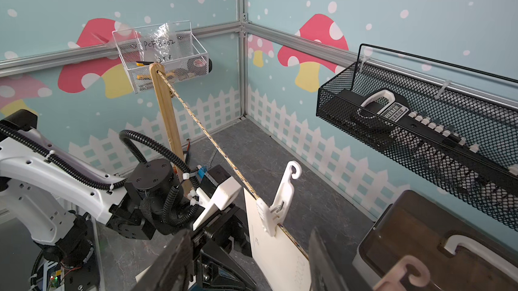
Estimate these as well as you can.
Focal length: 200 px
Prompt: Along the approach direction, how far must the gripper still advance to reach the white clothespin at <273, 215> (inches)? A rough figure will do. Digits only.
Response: 3

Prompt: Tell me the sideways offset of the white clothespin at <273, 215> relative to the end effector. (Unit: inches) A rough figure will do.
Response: right: 1

